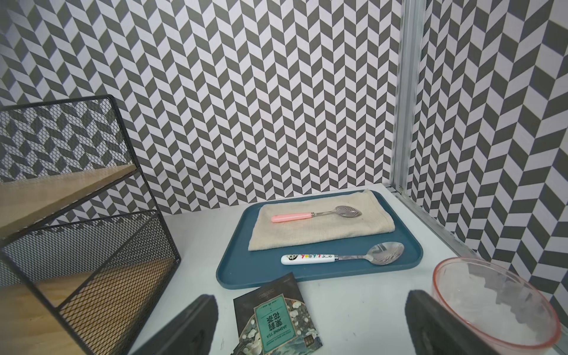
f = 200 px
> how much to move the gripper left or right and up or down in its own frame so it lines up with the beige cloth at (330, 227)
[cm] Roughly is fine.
Shift 6 centimeters right and 15 centimeters down.
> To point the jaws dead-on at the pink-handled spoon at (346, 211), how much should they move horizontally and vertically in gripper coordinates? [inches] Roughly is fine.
It's 4 inches right and 6 inches down.
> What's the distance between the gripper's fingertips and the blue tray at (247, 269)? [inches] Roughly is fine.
Around 10 inches to the blue tray at (247, 269).
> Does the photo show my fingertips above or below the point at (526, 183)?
In the photo, the fingertips are below the point at (526, 183).
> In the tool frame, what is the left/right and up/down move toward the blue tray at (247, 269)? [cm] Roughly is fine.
Shift 8 centimeters left and 17 centimeters down.
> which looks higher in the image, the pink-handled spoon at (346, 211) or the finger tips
The pink-handled spoon at (346, 211) is higher in the image.
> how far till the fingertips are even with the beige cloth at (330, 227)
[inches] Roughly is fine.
9 inches forward.
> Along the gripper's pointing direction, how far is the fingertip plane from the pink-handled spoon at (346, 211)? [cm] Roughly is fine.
Around 29 centimeters to go.
